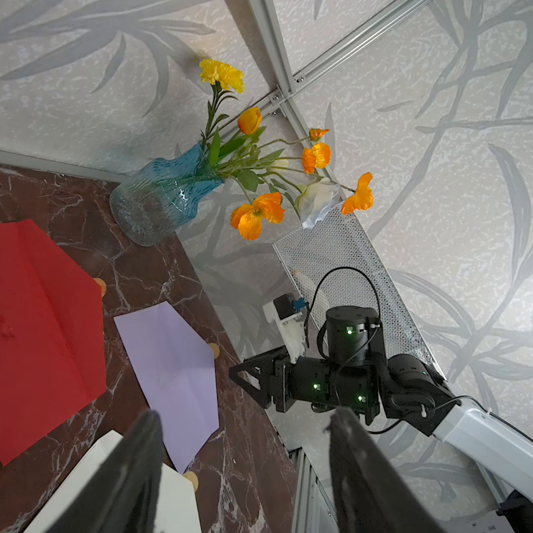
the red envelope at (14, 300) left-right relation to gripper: Left.
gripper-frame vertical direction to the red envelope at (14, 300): Down.
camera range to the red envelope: 14 inches.
